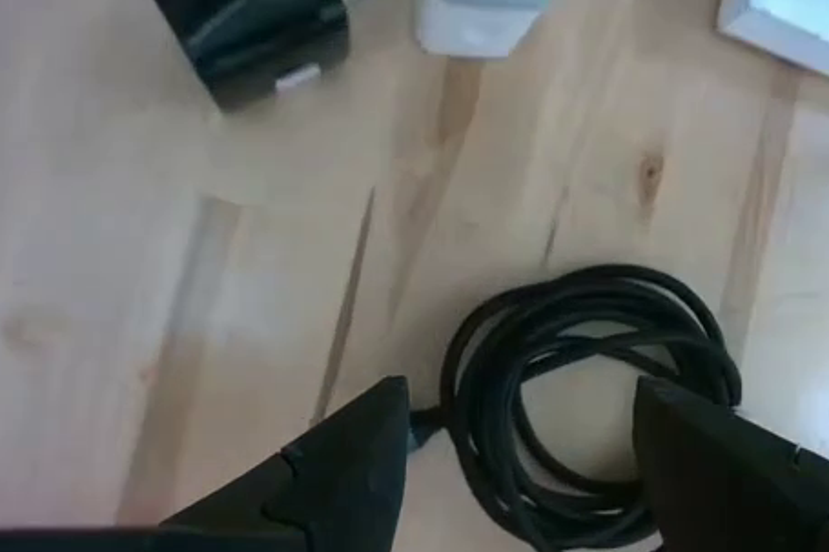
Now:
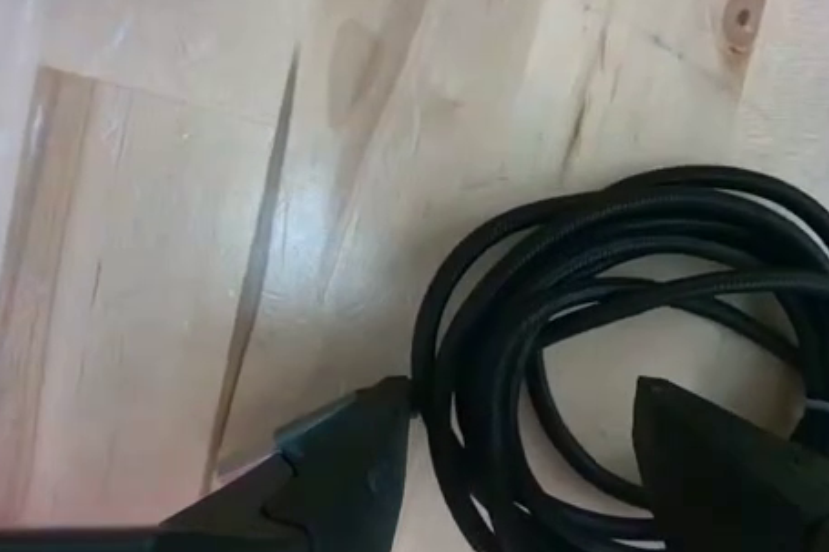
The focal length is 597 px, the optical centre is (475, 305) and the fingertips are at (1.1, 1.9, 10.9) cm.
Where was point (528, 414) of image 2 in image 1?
[513, 431]
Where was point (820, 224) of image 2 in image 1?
[692, 303]
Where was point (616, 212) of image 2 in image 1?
[571, 293]
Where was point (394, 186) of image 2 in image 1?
[433, 276]
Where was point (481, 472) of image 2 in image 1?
[494, 473]
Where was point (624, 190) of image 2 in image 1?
[575, 279]
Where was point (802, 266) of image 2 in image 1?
[681, 328]
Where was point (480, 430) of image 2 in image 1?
[486, 440]
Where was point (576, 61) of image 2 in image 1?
[549, 200]
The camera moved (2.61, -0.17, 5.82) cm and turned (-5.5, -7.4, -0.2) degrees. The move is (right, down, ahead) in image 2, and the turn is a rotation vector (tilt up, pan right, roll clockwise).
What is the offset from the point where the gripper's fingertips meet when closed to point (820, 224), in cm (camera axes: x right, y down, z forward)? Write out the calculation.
In image 1: (692, 303)
Lens distortion: small, but the parallax is too slight for a reliable depth
Estimated depth ≈ 11.8 cm
Right of the camera = (x - centre x) × depth / focal length = (820 - 475) × 11.8 / 597 = 6.8 cm
Down from the camera = (y - centre y) × depth / focal length = (224 - 305) × 11.8 / 597 = -1.6 cm
From the fingertips = (right, down, depth) - fingertips = (6.8, -1.6, 11.8) - (1.1, 1.9, 10.9) = (5.7, -3.5, 0.9) cm
Would the fingertips close on that exact spot? no
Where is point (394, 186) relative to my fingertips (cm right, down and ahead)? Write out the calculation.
In image 1: (433, 276)
Lens distortion: small
Corrected for the turn = (433, 276) rotated by (5.5, 7.4, 0.2) degrees = (510, 218)
Shift in x = 510 - 394 = 116 px
Pixels from centre = 510 - 475 = 35 px
Depth = (focal length × move right - pixels from centre × move ahead) / shift = (597 × 2.61 - 35 × 5.82) / 116 = (1558.17 - 203.7) / 116 = 1354.47 / 116 = 11.7 cm
Right of the camera = (x - centre x) × depth / focal length = (394 - 475) × 11.7 / 597 = -1.6 cm
Down from the camera = (y - centre y) × depth / focal length = (186 - 305) × 11.7 / 597 = -2.3 cm
From the fingertips = (right, down, depth) - fingertips = (-1.6, -2.3, 11.7) - (1.1, 1.9, 10.9) = (-2.7, -4.2, 0.8) cm
Would the fingertips close on that exact spot? no
